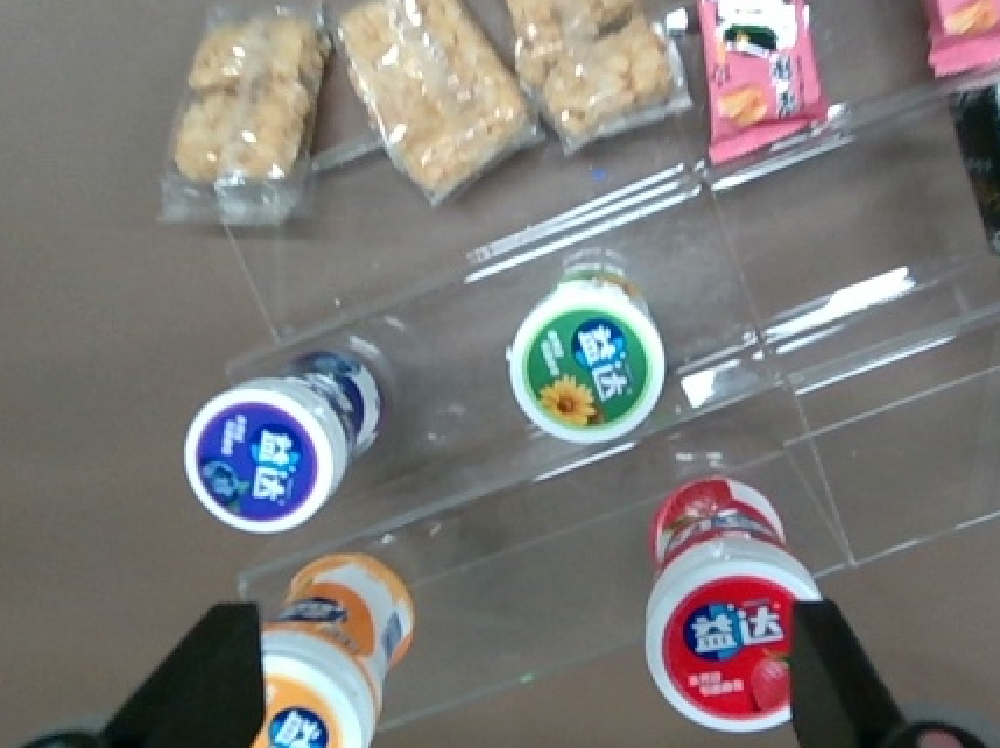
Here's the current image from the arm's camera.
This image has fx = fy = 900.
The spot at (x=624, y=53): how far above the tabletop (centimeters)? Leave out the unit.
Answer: 5.3
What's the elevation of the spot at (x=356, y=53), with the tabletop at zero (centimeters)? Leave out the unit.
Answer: 2.6
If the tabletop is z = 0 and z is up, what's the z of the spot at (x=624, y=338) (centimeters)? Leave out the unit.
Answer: 17.0
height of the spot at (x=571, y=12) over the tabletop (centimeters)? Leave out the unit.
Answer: 3.6
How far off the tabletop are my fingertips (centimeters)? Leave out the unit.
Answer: 33.6
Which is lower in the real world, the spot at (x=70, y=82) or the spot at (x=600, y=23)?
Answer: spot at (x=70, y=82)
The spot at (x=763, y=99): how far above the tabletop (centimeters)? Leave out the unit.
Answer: 6.5
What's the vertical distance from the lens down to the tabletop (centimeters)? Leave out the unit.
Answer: 48.2
